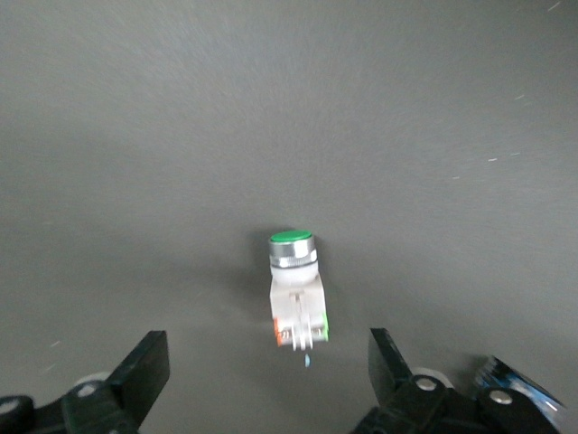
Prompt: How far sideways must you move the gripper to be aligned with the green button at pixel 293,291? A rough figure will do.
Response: right by 0.01 m

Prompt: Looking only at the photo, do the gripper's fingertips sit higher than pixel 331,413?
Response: yes

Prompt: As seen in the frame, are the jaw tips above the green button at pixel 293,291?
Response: no

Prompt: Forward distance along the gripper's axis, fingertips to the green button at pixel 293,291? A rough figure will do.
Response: 0.03 m

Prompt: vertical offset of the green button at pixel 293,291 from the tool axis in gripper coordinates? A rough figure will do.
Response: up by 0.02 m

